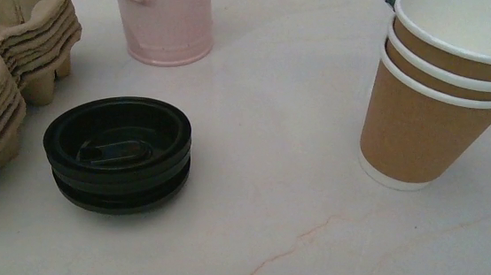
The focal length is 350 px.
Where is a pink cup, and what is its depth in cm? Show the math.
Location: (165, 4)
Endpoints: (121, 18), (211, 18)
Span in pixels = 211 - 121 = 90 px
Physical span ≈ 8.5 cm
Distance = focal length * physical span / span in pixels = 350 * 8.5 / 90 = 33.1 cm
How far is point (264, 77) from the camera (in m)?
0.347
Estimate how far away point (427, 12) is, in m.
0.215
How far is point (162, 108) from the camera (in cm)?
25.0
